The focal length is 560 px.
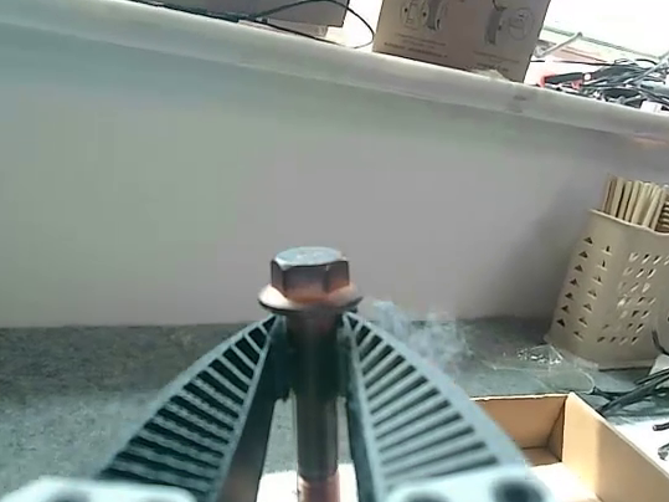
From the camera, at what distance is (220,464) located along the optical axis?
3.54 inches

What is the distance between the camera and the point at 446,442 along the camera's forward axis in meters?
0.090

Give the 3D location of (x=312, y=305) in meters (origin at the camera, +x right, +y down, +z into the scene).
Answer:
(-0.005, 0.012, 0.122)

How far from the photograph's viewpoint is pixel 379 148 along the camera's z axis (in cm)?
51.3

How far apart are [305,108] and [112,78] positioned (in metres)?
0.154

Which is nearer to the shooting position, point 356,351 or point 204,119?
point 356,351

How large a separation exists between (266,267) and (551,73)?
413mm

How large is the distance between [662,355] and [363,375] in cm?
56.7

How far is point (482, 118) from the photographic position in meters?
0.542

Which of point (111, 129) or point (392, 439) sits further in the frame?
point (111, 129)

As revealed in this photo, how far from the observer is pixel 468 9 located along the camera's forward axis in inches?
21.18

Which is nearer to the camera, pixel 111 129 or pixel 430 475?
pixel 430 475

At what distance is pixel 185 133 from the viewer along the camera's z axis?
44.1 cm

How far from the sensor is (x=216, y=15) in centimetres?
42.8

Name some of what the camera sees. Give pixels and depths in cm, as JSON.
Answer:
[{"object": "flanged hex bolt", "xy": [309, 275], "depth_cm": 12.3}]

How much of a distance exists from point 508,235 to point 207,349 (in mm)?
344

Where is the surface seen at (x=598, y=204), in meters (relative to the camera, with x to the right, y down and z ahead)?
(0.301, -0.053, 0.651)

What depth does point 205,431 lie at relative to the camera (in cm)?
9.6
